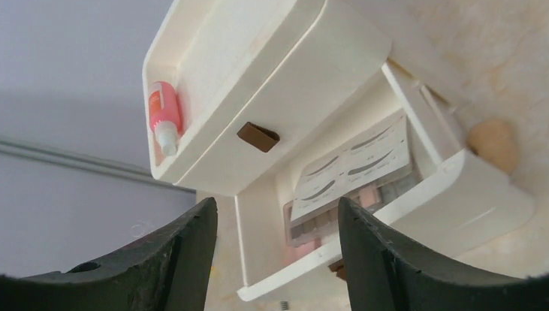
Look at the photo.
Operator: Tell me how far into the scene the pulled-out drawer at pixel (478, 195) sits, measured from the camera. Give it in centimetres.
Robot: 22.2
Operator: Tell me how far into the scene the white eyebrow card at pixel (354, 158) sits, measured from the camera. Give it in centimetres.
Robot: 33.0
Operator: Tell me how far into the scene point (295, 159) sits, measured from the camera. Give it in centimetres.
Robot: 43.1
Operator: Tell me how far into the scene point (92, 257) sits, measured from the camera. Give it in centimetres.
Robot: 72.0
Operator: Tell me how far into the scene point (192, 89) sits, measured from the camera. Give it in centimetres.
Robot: 37.2
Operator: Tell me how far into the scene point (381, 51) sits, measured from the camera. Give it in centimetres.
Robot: 26.2
